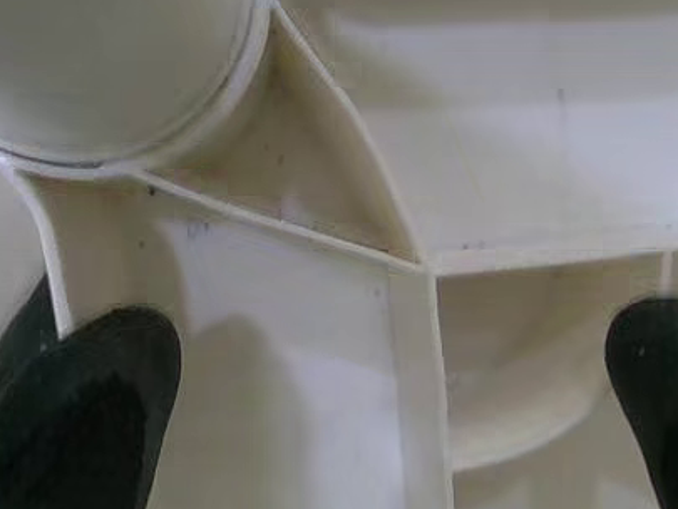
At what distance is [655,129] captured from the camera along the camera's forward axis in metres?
0.142

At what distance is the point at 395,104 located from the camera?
13.4 centimetres

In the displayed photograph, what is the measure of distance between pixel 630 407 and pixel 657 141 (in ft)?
0.225

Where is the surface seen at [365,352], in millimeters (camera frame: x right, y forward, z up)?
(5, 131, -19)

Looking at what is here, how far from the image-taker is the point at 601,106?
5.49 inches

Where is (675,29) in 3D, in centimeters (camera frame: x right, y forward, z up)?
(7.0, 14.3, 4.7)

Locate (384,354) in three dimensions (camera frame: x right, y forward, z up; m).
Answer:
(0.009, 0.131, -0.019)

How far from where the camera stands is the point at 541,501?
0.491ft

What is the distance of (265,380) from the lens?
5.15 inches

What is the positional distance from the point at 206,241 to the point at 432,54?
0.186 feet

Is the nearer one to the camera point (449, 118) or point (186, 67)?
point (186, 67)

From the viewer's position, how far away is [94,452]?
72 millimetres

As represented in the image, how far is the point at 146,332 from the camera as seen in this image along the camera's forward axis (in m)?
0.087

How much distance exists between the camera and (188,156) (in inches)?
4.32

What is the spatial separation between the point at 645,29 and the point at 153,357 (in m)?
0.118

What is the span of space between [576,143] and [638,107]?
16 millimetres

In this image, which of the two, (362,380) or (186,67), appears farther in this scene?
(362,380)

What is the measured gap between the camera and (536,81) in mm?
138

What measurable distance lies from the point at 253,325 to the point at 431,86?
2.29 inches

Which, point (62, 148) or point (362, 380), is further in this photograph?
point (362, 380)
